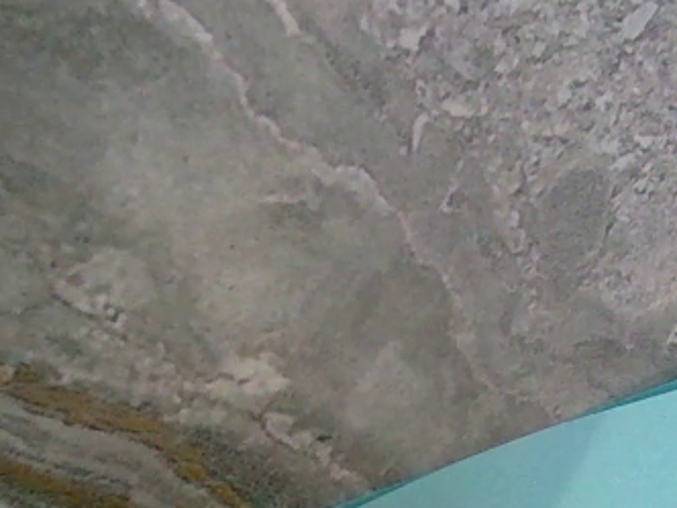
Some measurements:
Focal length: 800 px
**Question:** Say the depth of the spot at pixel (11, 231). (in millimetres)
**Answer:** 65 mm.

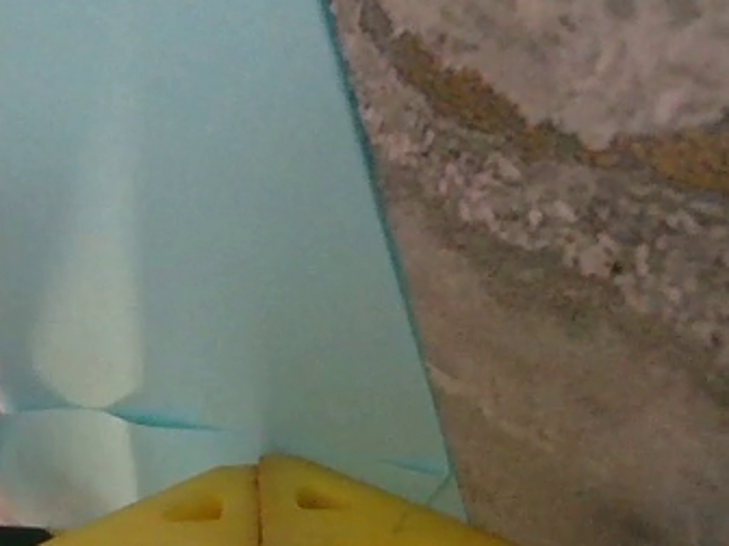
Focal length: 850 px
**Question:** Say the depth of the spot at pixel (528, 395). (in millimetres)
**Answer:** 67 mm.

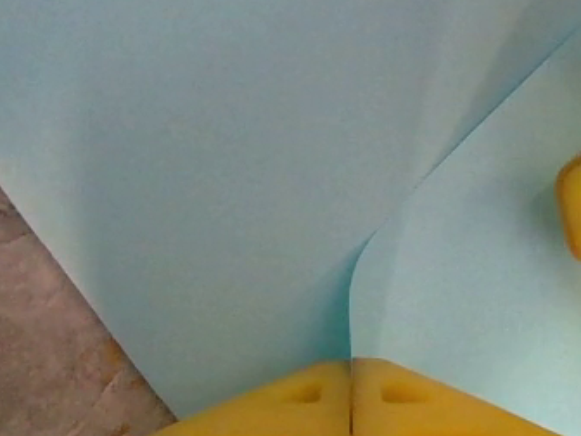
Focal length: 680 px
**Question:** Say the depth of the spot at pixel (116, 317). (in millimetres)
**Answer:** 88 mm.

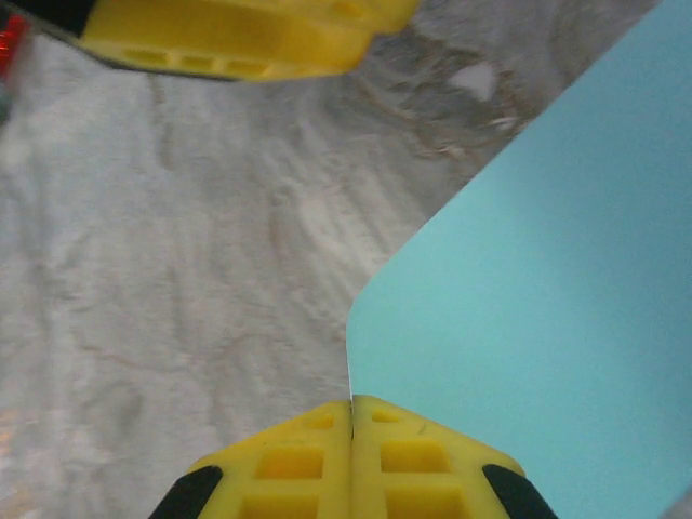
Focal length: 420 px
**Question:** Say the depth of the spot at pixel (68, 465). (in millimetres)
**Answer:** 186 mm.

